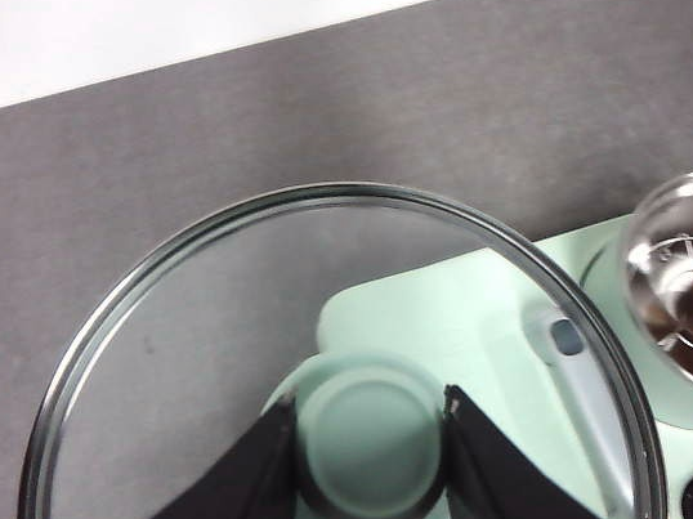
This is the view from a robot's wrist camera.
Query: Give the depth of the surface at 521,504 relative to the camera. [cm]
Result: The depth is 7.8 centimeters.
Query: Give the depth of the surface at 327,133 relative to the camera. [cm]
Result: The depth is 56.8 centimeters.
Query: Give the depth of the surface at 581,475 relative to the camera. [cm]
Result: The depth is 35.3 centimeters.
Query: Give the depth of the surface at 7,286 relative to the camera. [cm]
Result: The depth is 51.5 centimeters.
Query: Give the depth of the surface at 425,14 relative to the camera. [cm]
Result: The depth is 62.3 centimeters.
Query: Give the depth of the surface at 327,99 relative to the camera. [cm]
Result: The depth is 58.4 centimeters.
